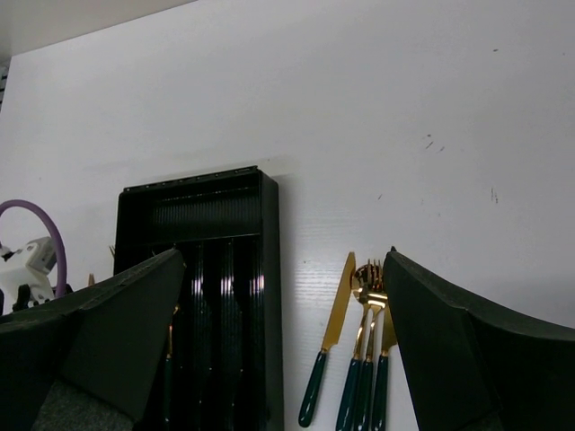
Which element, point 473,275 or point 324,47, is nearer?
point 473,275

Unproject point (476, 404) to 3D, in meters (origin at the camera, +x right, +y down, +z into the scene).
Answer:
(0.038, 0.040, 0.073)

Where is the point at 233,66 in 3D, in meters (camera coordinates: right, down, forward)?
(-0.092, -0.217, 0.521)

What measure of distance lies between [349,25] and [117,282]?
47.2 cm

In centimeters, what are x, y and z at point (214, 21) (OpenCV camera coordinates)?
(-12.8, -30.2, 55.4)

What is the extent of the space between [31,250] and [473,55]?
54.4 centimetres

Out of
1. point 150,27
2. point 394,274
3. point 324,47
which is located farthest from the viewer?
point 150,27

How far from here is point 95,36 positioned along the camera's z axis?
25.63 inches

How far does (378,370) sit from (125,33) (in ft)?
2.21

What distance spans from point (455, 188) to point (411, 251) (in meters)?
0.08

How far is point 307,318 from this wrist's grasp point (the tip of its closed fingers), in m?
0.28

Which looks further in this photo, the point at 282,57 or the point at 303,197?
the point at 282,57

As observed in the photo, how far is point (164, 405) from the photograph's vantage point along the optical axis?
43.4 cm

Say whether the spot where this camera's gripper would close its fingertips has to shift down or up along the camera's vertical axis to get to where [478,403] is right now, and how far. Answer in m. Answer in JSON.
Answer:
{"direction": "down", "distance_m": 0.021}

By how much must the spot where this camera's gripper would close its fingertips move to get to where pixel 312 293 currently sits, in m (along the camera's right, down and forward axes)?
(0.026, 0.075, 0.264)

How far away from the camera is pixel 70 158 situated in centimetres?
60.5

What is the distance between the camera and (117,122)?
58.3 centimetres

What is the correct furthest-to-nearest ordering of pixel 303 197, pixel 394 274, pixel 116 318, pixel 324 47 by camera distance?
pixel 324 47, pixel 303 197, pixel 394 274, pixel 116 318

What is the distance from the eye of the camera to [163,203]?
50.9 centimetres

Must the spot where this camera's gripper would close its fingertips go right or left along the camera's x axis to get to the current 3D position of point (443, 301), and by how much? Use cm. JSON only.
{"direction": "right", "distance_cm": 4.4}

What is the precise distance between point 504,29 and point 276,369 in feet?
1.53

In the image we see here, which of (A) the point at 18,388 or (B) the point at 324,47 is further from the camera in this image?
(B) the point at 324,47

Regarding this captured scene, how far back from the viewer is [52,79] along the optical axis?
0.67 m

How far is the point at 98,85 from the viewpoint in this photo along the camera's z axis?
2.031 feet

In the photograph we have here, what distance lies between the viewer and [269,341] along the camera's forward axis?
385mm

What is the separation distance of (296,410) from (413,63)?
0.43 meters

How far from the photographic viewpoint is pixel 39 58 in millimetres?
699
